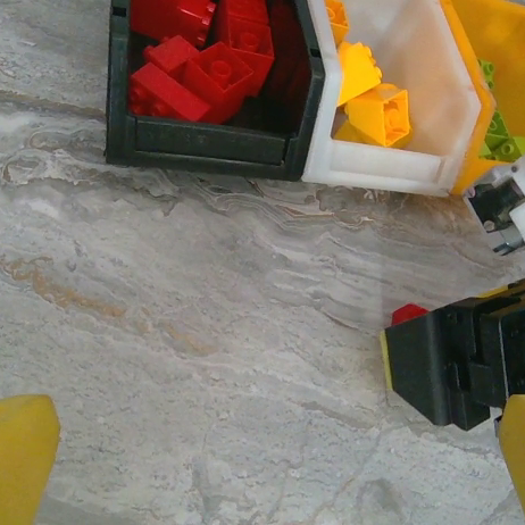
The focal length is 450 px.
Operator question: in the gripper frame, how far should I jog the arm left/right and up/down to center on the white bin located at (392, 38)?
right: 10.0 cm; up: 7.4 cm
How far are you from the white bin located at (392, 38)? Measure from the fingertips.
38.6 cm
